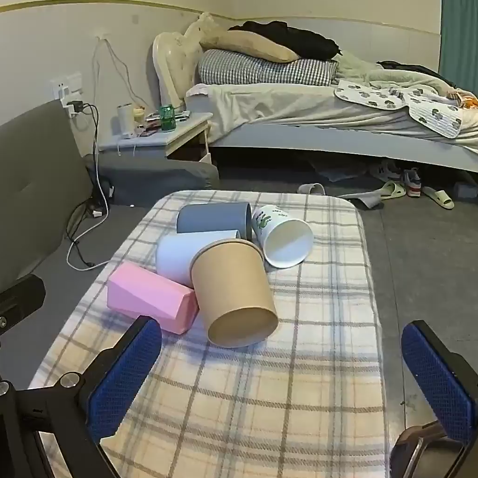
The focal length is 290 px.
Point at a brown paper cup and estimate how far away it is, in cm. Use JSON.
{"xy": [230, 280], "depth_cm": 27.5}
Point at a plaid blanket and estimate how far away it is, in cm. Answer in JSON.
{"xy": [271, 433], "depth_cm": 21.5}
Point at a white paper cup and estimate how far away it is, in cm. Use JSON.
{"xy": [287, 239], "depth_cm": 38.5}
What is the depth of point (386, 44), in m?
2.29
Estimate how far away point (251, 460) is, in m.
0.19
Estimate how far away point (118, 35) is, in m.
1.00
